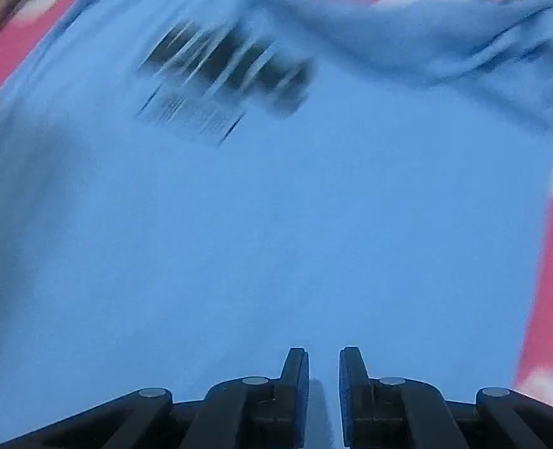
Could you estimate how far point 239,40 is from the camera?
0.978 feet

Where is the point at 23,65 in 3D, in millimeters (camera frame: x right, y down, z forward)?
(-244, -151, 391)

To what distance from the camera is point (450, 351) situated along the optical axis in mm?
184

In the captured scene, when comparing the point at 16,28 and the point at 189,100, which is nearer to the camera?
the point at 189,100

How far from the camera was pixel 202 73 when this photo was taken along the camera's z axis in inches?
11.60

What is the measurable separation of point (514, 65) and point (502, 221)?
0.10 m

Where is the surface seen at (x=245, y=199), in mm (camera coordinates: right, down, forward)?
(-16, -13, 245)

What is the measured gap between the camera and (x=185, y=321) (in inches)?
8.91

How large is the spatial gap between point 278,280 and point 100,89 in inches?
8.13

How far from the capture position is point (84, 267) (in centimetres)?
25.8

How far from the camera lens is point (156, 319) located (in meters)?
0.23

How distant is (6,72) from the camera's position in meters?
0.40

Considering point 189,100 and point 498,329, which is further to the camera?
point 189,100

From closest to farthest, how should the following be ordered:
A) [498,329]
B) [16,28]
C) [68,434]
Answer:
[68,434]
[498,329]
[16,28]

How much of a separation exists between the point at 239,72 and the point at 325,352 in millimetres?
177

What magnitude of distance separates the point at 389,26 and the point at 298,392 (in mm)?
239

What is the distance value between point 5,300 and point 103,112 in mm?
142

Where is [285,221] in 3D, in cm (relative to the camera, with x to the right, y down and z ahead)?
(0.4, -0.1, 23.3)

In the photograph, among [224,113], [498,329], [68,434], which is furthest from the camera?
[224,113]

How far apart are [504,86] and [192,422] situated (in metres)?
0.24

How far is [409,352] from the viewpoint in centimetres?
19.0

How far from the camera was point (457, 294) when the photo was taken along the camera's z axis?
0.19 metres
